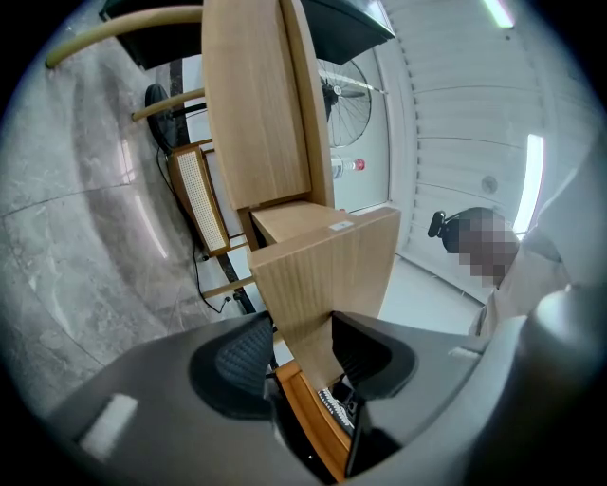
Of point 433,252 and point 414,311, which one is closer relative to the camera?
point 414,311

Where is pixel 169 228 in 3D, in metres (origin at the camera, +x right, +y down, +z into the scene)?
(-0.594, -0.062, 0.500)

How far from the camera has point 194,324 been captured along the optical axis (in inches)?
18.48

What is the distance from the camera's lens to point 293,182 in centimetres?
18.1

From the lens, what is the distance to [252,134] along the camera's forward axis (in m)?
0.137

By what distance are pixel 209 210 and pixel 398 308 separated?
2.184 meters

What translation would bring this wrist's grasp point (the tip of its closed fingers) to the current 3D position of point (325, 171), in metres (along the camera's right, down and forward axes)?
(0.021, -0.144, 0.060)

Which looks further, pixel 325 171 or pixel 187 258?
pixel 187 258

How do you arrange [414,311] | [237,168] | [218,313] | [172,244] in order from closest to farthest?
[237,168] → [172,244] → [218,313] → [414,311]

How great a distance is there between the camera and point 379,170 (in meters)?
1.821

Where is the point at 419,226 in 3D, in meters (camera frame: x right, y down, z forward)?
(2.056, -0.280, 2.115)

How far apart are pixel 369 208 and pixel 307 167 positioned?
6.608ft

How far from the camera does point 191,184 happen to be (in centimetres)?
62.5

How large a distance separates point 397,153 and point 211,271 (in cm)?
270.9

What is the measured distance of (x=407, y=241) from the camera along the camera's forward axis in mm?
2348

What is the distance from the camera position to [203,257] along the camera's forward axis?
2.882ft

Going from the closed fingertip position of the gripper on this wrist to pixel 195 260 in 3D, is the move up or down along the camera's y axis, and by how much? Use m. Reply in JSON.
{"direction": "down", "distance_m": 0.055}

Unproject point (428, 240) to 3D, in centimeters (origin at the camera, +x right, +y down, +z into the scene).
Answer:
(219.2, -2.8, 204.5)

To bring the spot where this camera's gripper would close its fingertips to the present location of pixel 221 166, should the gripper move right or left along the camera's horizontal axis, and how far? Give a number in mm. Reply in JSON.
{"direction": "left", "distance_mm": 100}

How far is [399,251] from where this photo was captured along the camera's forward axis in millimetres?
2368

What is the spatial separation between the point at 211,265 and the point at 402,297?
87.51 inches

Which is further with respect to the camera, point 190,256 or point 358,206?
point 358,206

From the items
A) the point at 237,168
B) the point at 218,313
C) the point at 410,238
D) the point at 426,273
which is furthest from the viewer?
the point at 410,238

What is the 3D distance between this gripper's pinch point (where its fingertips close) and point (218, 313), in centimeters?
98.3

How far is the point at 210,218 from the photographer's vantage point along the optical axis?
0.781 metres

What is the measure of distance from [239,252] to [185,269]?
2.239 ft

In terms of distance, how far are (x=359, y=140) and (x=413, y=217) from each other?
1663 millimetres
